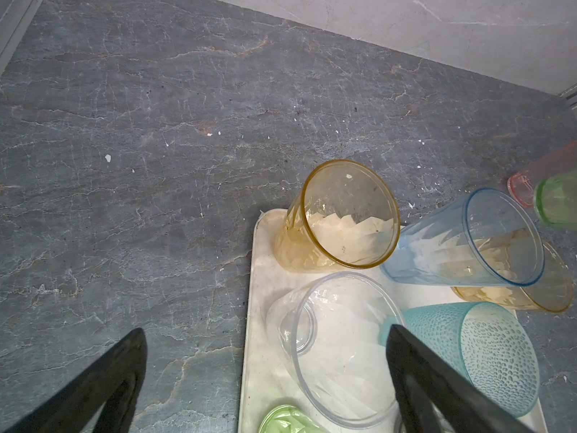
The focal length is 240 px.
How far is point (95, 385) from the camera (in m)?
0.07
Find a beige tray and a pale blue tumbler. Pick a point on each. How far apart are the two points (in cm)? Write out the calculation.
Beige tray: at (269, 386), depth: about 25.8 cm
Pale blue tumbler: at (474, 244), depth: about 20.3 cm
Difference across the image: about 22.7 cm
Depth difference = 25.8 - 20.3 = 5.5 cm
Total distance = sqrt(difference across the image^2 + depth difference^2) = sqrt(22.7^2 + 5.5^2) = 23.4 cm
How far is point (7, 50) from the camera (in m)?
0.32
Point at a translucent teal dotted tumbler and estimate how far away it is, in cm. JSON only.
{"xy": [474, 334], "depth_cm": 20.3}
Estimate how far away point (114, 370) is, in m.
0.08
